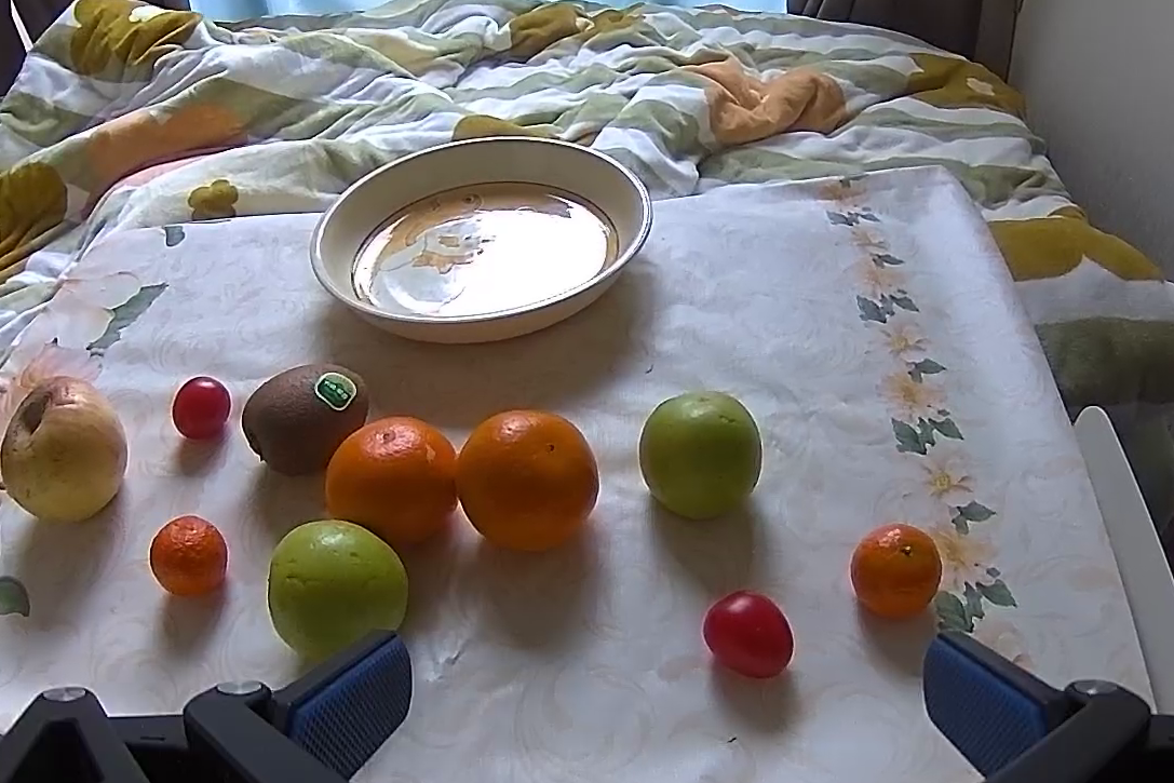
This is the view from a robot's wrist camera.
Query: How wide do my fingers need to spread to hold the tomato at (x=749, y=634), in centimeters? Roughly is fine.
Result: roughly 3 cm
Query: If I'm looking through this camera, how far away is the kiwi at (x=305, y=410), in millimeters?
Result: roughly 330 mm
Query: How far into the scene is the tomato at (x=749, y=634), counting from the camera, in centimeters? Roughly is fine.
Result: roughly 28 cm
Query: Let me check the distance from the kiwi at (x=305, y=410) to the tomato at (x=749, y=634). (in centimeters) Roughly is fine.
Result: roughly 21 cm
